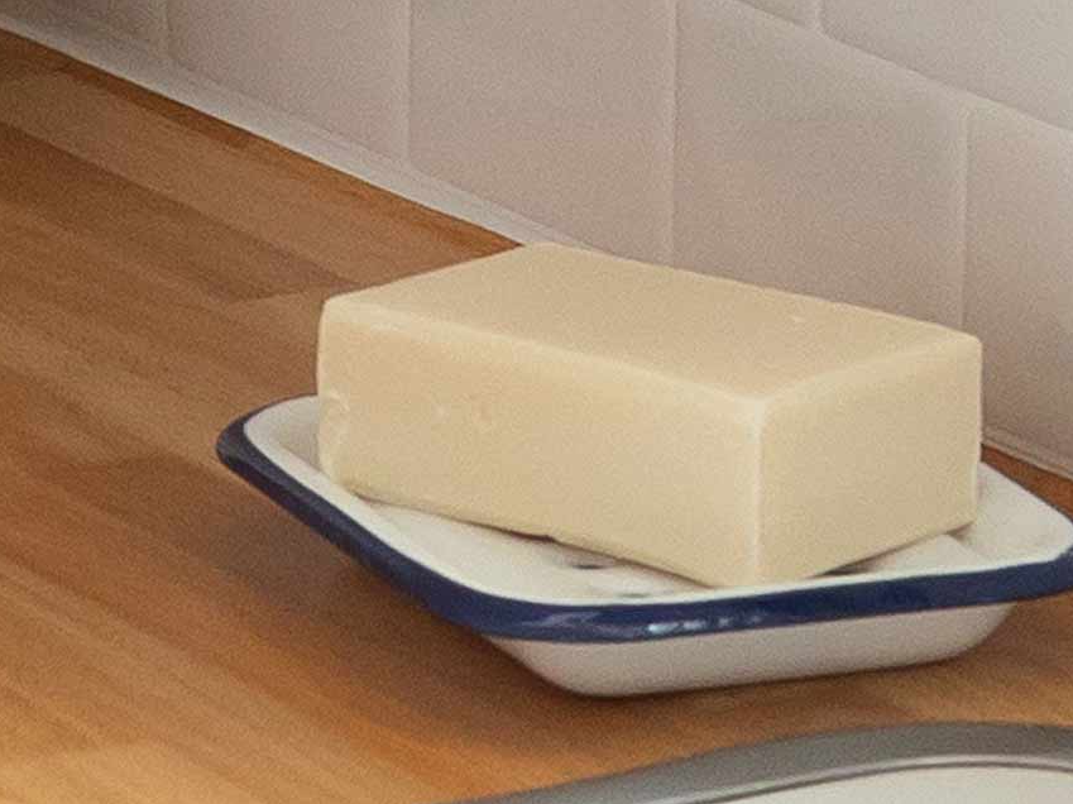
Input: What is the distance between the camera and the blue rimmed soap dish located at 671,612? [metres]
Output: 1.238
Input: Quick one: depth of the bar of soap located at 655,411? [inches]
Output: 49.1
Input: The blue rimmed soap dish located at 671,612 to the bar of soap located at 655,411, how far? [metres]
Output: 0.033
